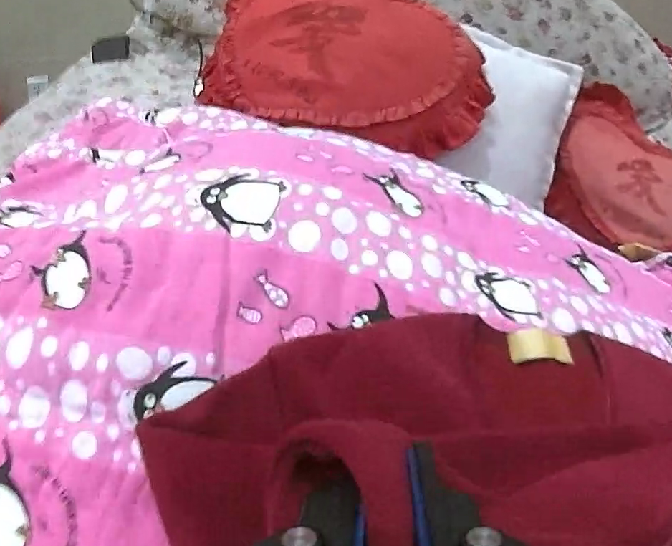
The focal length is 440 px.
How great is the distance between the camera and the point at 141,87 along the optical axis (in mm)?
584

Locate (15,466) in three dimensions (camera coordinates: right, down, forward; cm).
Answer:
(-16.1, 8.4, 15.7)

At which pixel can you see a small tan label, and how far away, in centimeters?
[541,347], 23.4 centimeters

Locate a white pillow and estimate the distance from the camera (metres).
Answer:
(526, 113), 0.632 metres

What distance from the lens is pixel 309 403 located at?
0.187 m

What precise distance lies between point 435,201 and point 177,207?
20.1 centimetres

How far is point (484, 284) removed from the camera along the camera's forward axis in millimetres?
293

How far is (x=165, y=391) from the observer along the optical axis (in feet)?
0.641

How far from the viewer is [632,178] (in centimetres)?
68.2

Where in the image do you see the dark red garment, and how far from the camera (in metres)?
[473, 418], 0.205 metres

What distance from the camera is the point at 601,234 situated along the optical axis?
2.334ft

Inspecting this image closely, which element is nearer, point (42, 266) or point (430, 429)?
point (430, 429)

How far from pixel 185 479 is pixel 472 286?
0.698ft

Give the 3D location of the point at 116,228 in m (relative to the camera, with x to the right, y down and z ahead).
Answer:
(-0.133, -0.030, 0.242)

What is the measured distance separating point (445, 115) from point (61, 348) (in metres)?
0.519

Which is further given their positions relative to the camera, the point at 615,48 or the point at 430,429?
the point at 615,48

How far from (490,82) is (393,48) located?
6.90 inches

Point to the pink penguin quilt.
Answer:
(114, 281)

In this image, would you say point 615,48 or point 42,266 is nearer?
point 42,266

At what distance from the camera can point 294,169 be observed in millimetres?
297

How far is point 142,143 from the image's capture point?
1.364 ft
